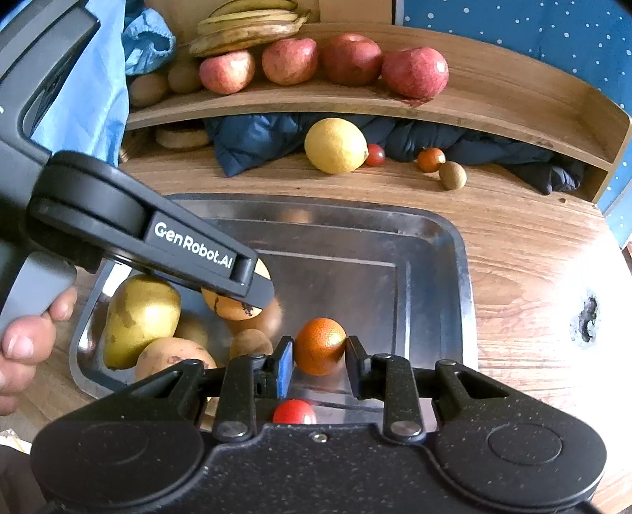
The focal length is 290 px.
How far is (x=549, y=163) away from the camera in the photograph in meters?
0.250

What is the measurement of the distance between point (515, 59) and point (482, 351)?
0.351m

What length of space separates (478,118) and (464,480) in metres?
0.308

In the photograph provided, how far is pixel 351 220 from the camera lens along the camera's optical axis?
0.795 ft

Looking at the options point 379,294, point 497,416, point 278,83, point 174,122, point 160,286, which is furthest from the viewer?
point 174,122

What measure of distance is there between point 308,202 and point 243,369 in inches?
7.24

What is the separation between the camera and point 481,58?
25.0cm

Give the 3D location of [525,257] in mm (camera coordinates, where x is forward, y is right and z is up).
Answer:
(217, 185, 13)

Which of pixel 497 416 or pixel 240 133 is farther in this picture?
pixel 240 133

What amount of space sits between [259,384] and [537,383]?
7.47 inches

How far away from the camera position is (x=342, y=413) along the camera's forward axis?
0.164 metres

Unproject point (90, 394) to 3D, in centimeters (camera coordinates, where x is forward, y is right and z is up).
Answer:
(15.5, -17.0, -9.0)

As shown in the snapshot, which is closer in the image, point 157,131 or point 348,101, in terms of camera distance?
point 348,101

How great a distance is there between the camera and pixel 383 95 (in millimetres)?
262

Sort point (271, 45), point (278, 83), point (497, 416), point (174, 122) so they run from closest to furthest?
point (497, 416) → point (271, 45) → point (278, 83) → point (174, 122)

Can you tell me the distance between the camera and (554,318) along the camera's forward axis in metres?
0.183

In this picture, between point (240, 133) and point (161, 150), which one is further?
point (161, 150)

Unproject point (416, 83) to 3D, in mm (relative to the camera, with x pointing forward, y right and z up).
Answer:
(232, 93, 183)

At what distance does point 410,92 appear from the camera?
0.806ft

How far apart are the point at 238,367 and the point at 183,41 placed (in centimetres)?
45.5

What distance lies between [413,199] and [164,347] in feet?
0.789

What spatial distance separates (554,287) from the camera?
198 mm

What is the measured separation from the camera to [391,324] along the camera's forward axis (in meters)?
0.195
